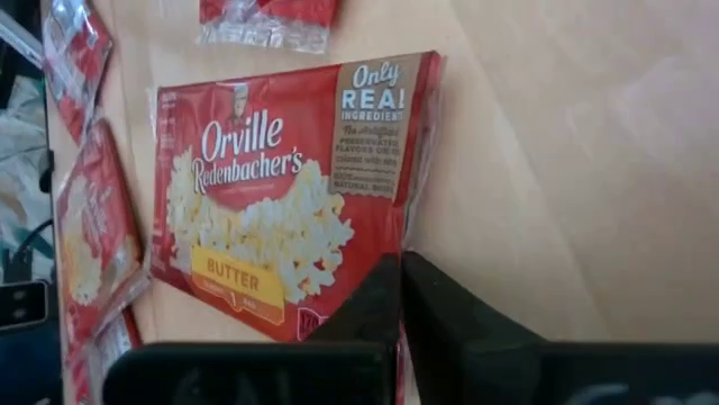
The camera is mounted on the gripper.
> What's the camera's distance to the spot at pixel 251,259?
Somewhere near 13.8cm.
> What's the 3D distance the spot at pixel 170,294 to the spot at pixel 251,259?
Around 10.7cm.
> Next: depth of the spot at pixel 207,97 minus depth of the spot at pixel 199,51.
About -4.0cm.
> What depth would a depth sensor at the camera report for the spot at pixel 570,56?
It's about 8.4cm away.
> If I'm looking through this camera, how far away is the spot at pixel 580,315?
Looks like 8.1cm.
